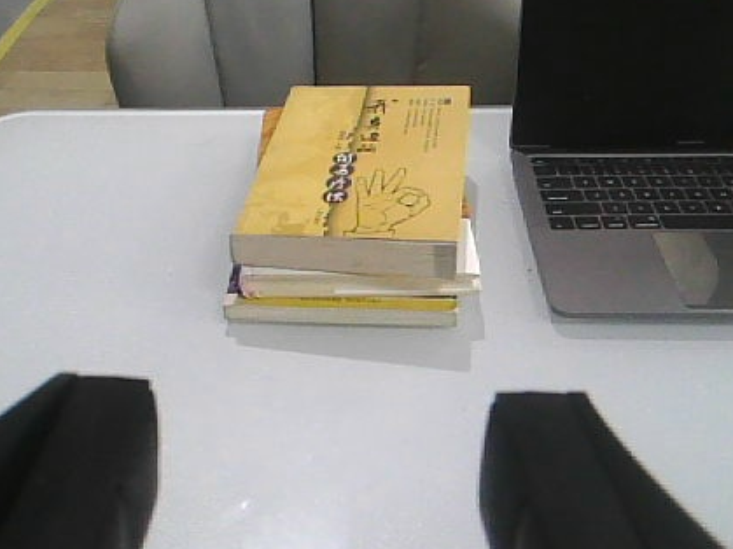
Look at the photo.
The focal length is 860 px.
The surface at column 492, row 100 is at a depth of 994mm.
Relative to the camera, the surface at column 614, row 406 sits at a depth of 511mm.
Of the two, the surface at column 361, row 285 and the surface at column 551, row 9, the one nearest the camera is the surface at column 361, row 285.
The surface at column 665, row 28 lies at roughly 674mm from the camera.
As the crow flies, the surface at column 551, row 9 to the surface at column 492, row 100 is 329mm.
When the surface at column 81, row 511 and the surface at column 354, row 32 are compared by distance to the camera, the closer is the surface at column 81, row 511.
